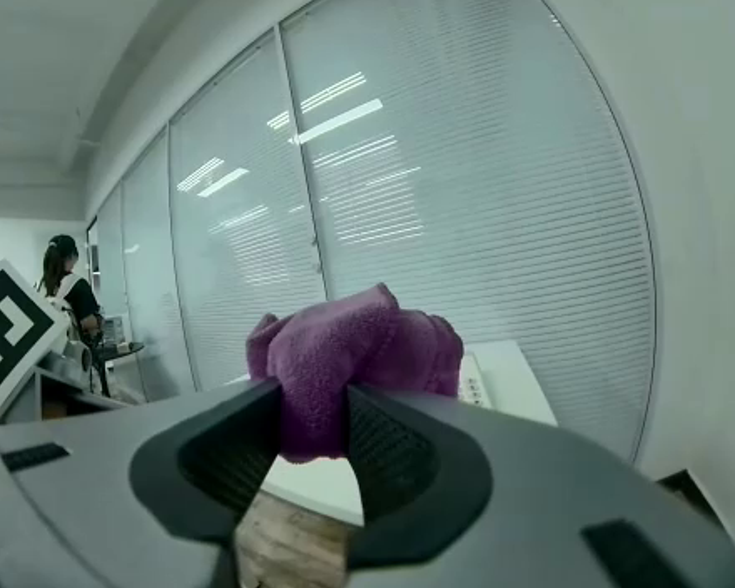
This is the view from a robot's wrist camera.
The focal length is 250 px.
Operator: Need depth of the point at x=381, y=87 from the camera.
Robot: Maybe 75.3 cm.
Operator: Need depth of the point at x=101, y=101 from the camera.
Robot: Maybe 132.1 cm.
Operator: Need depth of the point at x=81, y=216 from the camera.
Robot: Maybe 228.5 cm.
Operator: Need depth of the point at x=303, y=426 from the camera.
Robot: Maybe 9.7 cm.
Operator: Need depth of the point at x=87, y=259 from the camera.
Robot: Maybe 247.3 cm.
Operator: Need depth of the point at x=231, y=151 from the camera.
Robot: Maybe 103.9 cm.
